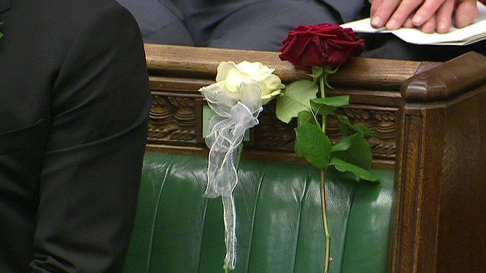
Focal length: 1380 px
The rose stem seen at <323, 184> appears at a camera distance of 172.5 cm.
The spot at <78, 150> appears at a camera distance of 152.2 cm.
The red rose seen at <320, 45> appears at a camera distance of 168.6 cm.
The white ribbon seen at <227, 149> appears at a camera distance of 174.4 cm.
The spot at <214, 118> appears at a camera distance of 175.9 cm.
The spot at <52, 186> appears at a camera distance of 153.1 cm.
